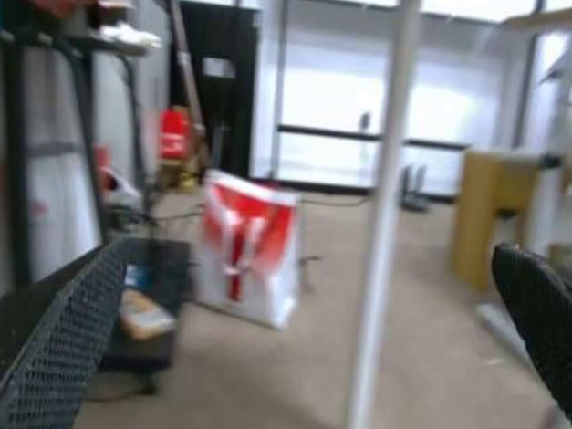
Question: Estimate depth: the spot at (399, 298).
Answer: From the viewpoint of this photo, the spot at (399, 298) is 1.68 metres away.

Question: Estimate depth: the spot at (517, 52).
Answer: From the viewpoint of this photo, the spot at (517, 52) is 2.99 metres away.

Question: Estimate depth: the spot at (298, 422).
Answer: From the viewpoint of this photo, the spot at (298, 422) is 0.99 metres away.

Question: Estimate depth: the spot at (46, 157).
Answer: From the viewpoint of this photo, the spot at (46, 157) is 1.04 metres away.

